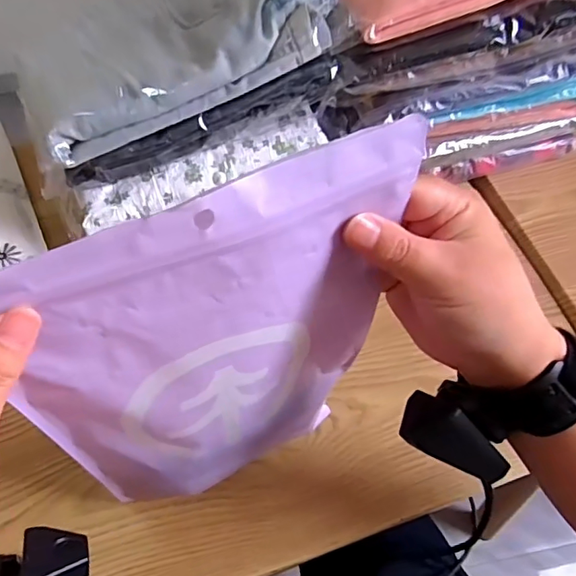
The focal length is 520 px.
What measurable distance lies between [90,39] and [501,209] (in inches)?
17.93

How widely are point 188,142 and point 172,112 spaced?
1.42 inches

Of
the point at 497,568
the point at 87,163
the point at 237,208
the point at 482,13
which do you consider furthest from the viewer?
the point at 497,568

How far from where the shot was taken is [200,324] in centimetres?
22.5

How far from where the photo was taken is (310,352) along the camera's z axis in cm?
31.7

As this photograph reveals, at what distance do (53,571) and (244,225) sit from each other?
0.567 ft

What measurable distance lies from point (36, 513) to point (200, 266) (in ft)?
1.050

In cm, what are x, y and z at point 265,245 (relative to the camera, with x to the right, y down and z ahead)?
(-1.0, -1.6, 21.0)

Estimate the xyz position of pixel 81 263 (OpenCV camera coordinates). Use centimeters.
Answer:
(-7.3, -0.8, 17.9)

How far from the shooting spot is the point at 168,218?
0.600ft

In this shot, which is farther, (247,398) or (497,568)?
(497,568)

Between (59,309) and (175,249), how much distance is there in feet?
0.166

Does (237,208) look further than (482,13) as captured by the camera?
No

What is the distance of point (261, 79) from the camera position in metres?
0.452

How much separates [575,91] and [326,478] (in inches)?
17.48

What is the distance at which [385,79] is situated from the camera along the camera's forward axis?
0.497m

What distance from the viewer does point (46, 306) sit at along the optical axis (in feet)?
0.612

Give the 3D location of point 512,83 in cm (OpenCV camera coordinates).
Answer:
(20.6, -18.6, 53.3)

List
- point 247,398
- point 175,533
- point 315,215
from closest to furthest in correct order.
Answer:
point 315,215
point 247,398
point 175,533

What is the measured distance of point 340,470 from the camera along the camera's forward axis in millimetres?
432

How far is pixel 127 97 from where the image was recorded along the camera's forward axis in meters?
0.435

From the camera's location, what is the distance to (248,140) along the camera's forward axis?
0.493 metres

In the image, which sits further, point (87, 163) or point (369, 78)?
point (369, 78)
